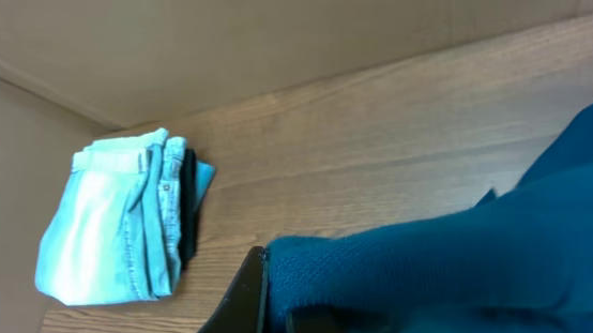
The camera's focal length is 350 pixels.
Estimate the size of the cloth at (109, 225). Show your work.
Physical size: about 26.0 cm
Edge pixels: (106, 303), (113, 139)
Apparent size = sqrt((113 - 106)^2 + (303 - 139)^2) = 164 px
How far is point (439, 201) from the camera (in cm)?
43.9
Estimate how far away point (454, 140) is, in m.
0.460
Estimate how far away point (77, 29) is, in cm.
50.0
